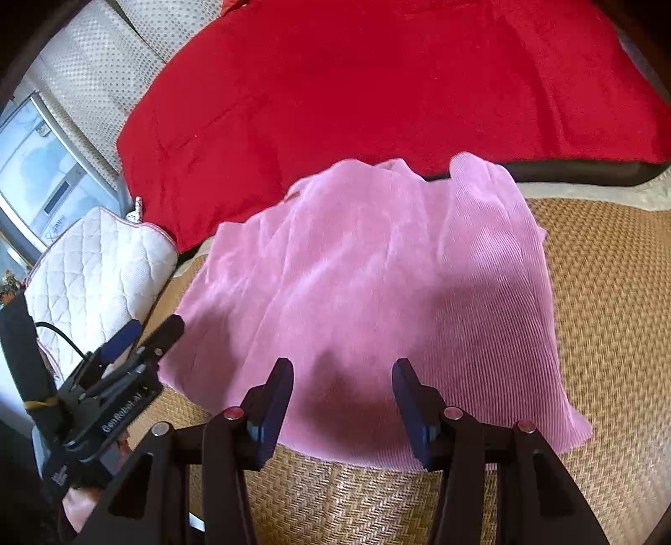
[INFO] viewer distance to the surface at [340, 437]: 15.2 cm
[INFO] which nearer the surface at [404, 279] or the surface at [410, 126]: the surface at [404, 279]
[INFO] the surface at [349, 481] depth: 14.8 cm
